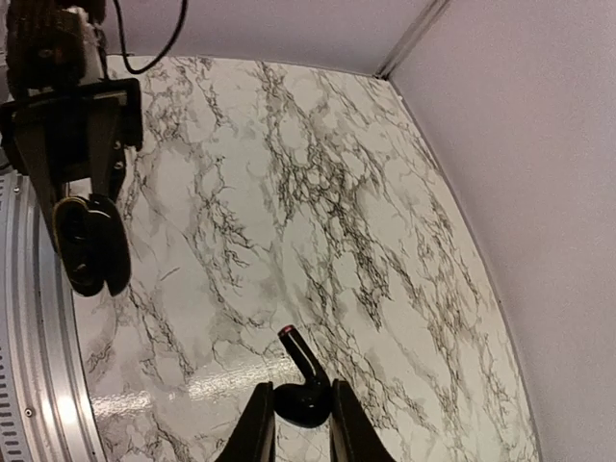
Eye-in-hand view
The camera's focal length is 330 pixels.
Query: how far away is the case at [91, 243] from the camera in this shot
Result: 5.5 inches
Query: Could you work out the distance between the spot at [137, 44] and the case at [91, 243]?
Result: 22.1 inches
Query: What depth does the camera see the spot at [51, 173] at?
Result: 5.7 inches
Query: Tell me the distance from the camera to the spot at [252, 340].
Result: 14.9 inches
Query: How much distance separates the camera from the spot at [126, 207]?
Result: 15.1 inches
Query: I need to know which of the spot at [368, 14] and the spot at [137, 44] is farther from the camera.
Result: the spot at [368, 14]
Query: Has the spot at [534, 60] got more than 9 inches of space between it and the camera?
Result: yep
